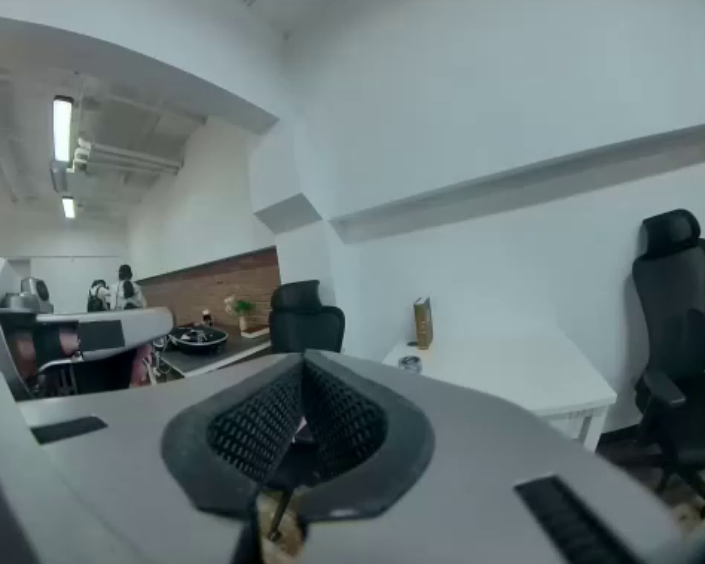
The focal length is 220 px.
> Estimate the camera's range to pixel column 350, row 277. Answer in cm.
136.4 cm
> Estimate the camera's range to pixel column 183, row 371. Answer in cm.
101.6 cm
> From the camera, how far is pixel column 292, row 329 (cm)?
122.2 cm
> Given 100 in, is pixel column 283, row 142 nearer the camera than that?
Yes
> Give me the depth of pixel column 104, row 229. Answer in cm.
289.9 cm
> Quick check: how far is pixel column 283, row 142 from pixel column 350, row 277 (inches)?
35.2 in
